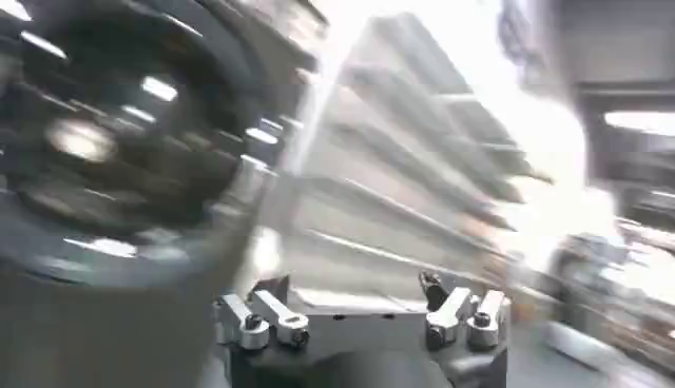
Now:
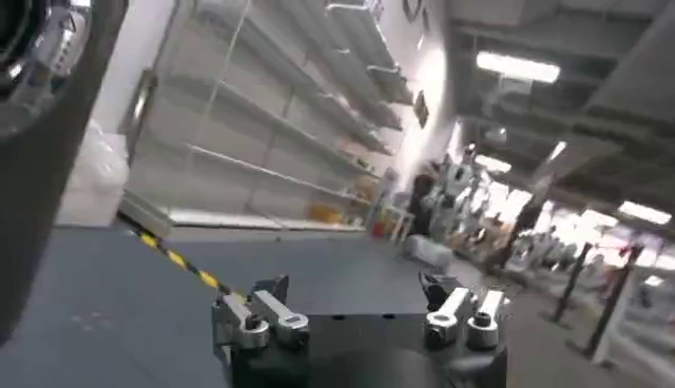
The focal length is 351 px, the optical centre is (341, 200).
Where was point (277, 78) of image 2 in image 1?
[397, 169]
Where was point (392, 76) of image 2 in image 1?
[511, 151]
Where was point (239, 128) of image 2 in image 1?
[364, 216]
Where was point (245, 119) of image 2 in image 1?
[368, 208]
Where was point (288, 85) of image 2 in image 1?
[407, 174]
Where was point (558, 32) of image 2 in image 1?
out of view
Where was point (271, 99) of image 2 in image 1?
[392, 188]
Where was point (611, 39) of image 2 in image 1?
out of view
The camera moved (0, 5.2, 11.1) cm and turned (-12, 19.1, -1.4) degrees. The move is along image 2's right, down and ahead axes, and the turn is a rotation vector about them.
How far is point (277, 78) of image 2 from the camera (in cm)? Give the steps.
Match in image 1: (397, 169)
Lens distortion: small
With the camera's turn undone = (397, 169) rotated by (12, -19.1, 1.4) degrees = (280, 92)
Disparity in y = 92 - 78 = 14 px
Pixels from centre = 92 - 200 = -108 px
Depth = (focal length * move down - pixels from centre * move ahead) / disparity = (351 * 5.2 - (-108) * 11.1) / 14 = (1825.2 - (-1198.8)) / 14 = 3024 / 14 = 216.0 cm
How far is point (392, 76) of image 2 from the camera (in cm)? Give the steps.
Match in image 1: (511, 151)
Lens distortion: small
With the camera's turn undone = (511, 151) rotated by (12, -19.1, 1.4) degrees = (389, 84)
Disparity in y = 84 - 76 = 8 px, too small to triangulate
Depth ≈ 315.6 cm
